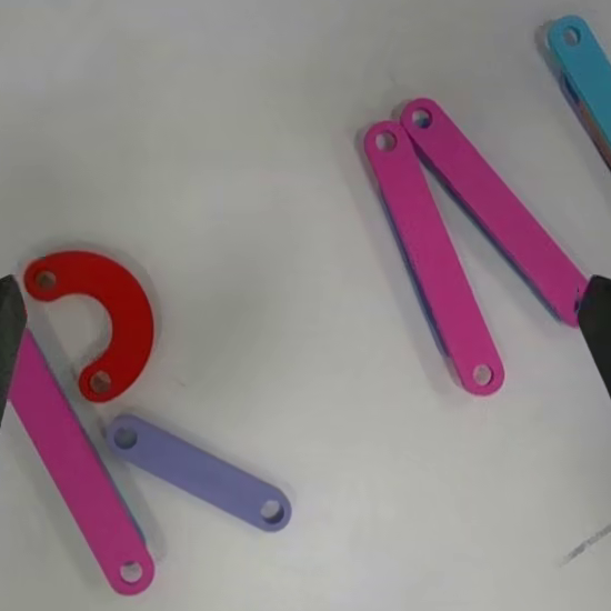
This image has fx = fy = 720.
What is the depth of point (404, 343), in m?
0.325
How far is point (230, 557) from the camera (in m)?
0.314
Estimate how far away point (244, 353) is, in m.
0.320
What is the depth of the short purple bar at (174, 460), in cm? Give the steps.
True size ~ 8.9 cm
Edge pixels: (107, 426), (289, 518)
Size in the image = sqrt((289 - 107)**2 + (518 - 426)**2) = 204 px
Depth = focal length * true size / size in the image = 720 * 8.9 / 204 = 31.4 cm
